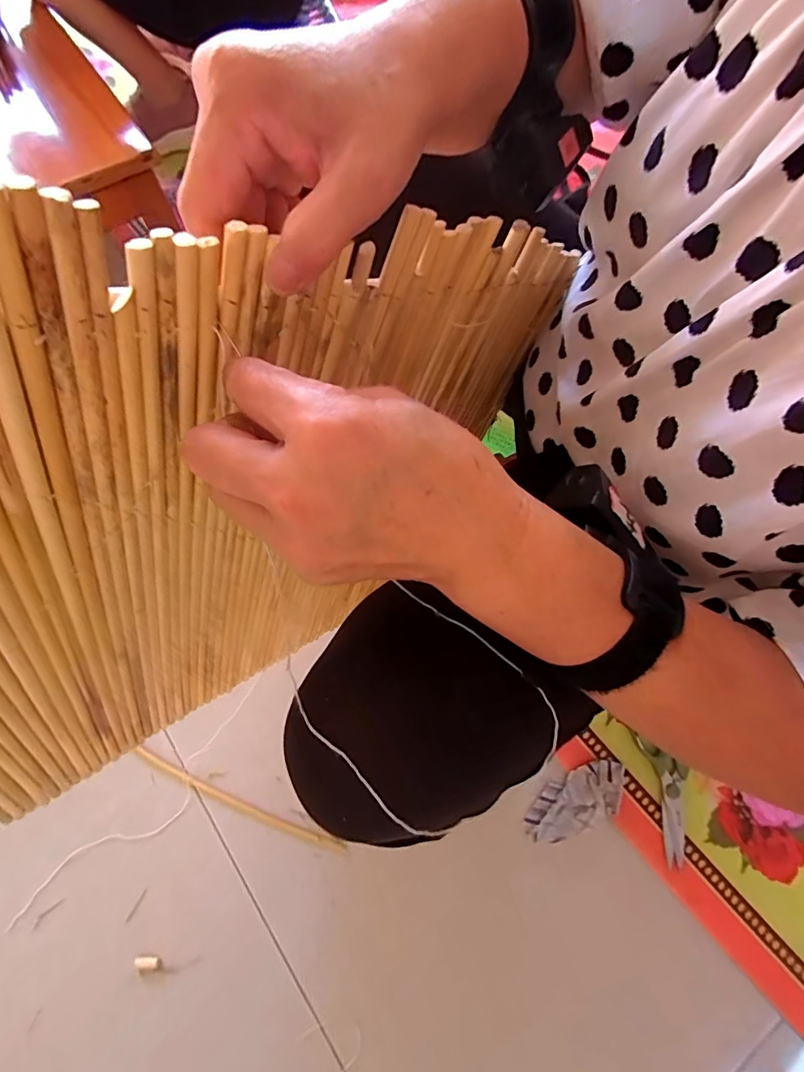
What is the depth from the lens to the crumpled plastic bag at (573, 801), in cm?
61.2
